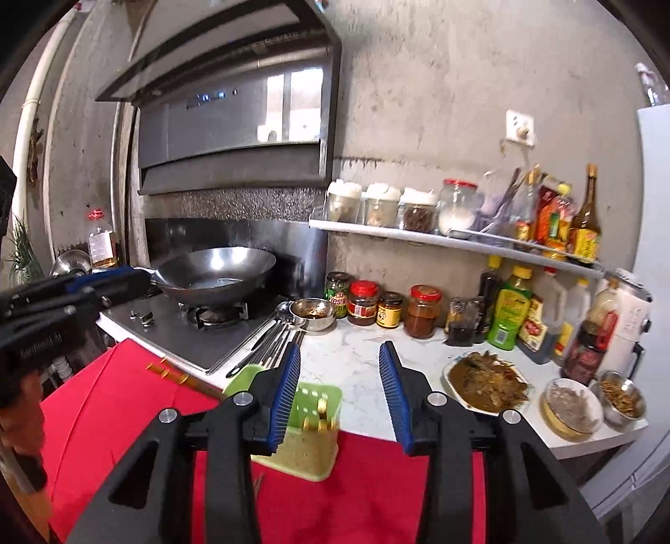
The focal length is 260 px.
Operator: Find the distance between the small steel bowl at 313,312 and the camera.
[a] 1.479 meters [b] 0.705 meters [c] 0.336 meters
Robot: b
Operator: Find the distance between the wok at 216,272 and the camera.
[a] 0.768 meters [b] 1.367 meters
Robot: a
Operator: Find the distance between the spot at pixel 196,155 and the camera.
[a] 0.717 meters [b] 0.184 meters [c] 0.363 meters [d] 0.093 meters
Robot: a
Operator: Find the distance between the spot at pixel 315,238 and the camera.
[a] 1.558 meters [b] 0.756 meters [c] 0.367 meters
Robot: b
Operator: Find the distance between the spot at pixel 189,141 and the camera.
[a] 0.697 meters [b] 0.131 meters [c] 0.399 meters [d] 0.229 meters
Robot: a
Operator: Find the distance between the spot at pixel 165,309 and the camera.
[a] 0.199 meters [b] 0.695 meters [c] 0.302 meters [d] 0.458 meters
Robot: b
